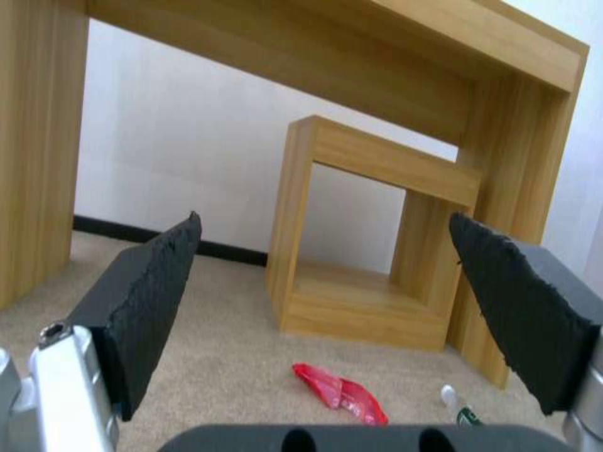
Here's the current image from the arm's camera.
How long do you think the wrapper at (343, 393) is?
I'd put the wrapper at (343, 393) at 215 millimeters.
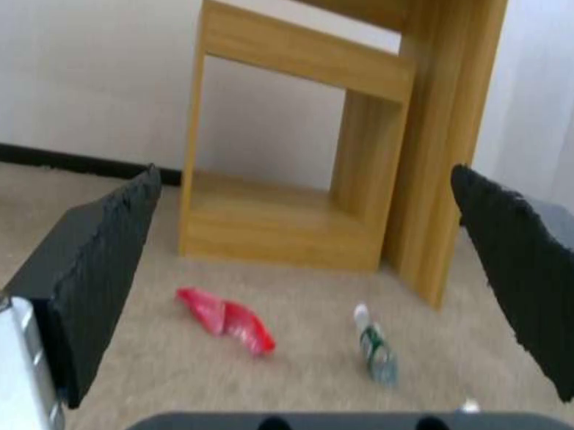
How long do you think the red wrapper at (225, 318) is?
I'd put the red wrapper at (225, 318) at 215 millimeters.
